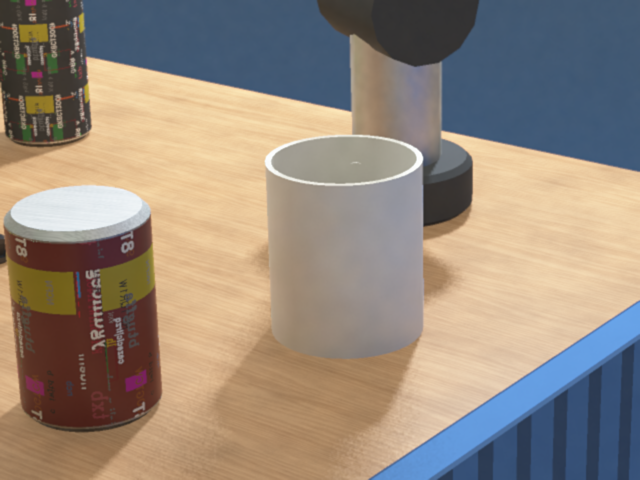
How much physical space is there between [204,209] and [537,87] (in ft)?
11.84

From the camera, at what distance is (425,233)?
1.16 m

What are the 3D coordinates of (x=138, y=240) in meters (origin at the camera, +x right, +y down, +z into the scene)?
(-0.090, 0.000, 0.890)

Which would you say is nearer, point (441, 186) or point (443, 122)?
point (441, 186)

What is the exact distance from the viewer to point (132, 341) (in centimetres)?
90.2

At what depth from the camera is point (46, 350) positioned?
2.937 feet

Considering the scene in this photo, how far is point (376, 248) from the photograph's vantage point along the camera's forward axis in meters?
0.97

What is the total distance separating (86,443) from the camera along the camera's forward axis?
2.957 feet

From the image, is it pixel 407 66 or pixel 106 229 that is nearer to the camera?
pixel 106 229

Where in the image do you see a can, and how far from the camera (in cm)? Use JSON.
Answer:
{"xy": [84, 307], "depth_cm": 88.3}

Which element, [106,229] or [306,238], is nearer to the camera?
[106,229]

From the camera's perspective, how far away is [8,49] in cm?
132.3

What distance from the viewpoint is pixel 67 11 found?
1.32m

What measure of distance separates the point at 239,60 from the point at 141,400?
4190 millimetres

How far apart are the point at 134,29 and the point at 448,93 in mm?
1171

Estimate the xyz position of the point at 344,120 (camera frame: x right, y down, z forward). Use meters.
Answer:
(0.019, -0.093, 1.391)

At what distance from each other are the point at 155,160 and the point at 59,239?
445 millimetres

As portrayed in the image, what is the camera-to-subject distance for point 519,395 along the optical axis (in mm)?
699
